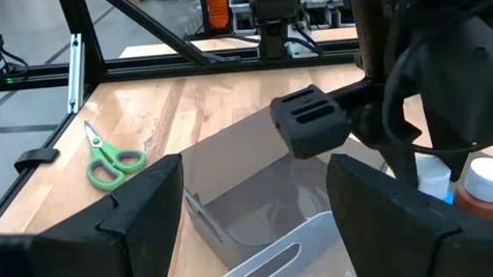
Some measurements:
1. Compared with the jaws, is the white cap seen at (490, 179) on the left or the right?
Right, that's it.
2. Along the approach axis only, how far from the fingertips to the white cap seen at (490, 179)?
About 4.1 in along the axis.
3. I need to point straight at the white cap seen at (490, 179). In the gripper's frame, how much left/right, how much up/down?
Go 7.0 in right and 2.8 in down.
